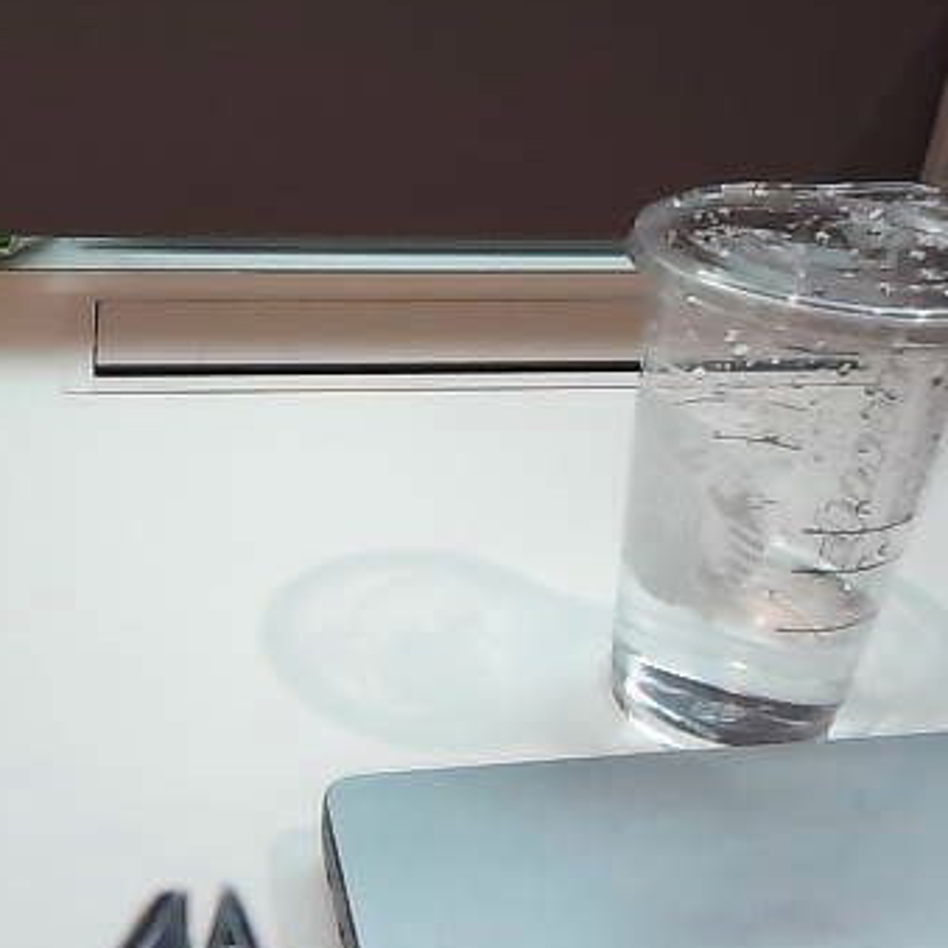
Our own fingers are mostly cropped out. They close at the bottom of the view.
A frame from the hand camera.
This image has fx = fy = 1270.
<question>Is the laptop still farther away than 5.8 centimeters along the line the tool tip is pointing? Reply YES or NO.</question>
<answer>YES</answer>
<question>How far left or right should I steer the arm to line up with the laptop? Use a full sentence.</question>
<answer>The side offset from the fingertips to the laptop works out to 14.5 centimeters to the right.</answer>
